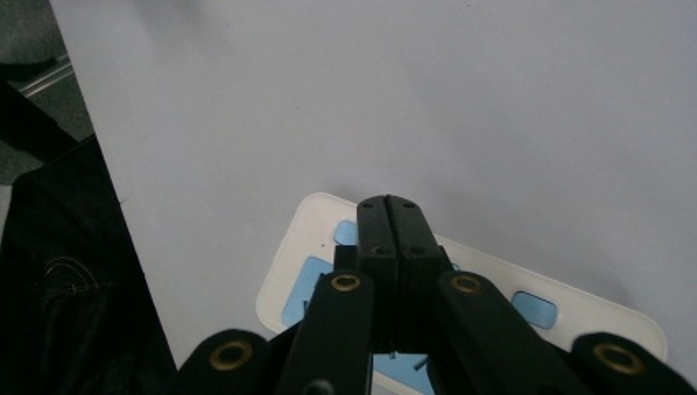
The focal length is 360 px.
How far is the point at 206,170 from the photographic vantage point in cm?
22.8

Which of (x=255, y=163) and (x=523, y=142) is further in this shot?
(x=255, y=163)

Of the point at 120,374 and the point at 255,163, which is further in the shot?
the point at 120,374

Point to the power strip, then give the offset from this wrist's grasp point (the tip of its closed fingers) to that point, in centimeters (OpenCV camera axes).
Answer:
[304,221], offset (-3.0, 0.5, 6.5)

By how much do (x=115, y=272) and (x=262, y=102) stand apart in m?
0.221

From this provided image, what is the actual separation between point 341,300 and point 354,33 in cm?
21.4

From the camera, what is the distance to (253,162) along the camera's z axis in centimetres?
22.4

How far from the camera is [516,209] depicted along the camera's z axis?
18.9cm

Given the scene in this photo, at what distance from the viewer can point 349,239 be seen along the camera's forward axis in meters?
0.171

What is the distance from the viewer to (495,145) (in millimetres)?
200

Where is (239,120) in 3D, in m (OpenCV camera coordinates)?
(-0.071, -0.050, 0.234)

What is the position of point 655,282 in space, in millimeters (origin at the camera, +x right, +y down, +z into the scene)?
(146, 40, 169)

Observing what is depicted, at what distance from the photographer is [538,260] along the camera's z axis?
18.0cm

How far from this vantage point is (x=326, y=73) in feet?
0.761

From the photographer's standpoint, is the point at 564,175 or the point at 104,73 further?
the point at 104,73

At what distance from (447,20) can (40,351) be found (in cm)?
39.3

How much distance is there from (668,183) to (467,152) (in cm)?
9.8

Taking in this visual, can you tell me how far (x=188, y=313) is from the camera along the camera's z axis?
206mm
